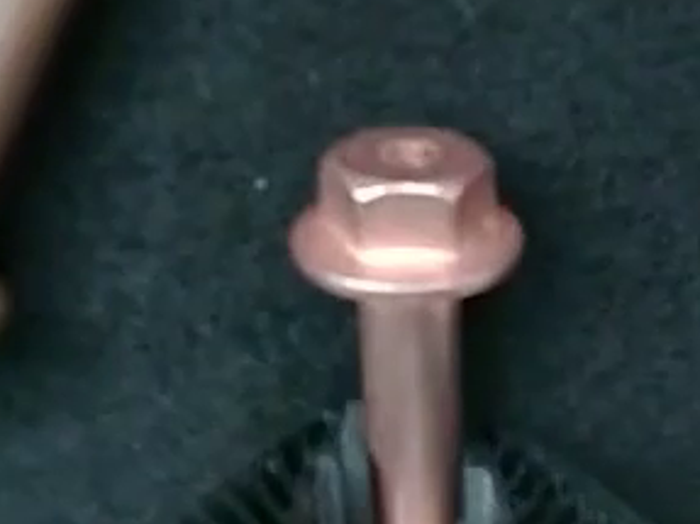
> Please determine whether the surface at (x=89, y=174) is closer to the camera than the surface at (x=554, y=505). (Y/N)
N
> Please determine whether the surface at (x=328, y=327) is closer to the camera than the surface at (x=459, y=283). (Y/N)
N
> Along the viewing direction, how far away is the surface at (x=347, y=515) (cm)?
12.2
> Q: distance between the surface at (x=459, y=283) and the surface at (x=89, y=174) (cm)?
4.9
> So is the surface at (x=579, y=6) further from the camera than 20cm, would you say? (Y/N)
N
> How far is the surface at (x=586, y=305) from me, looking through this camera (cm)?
12.9
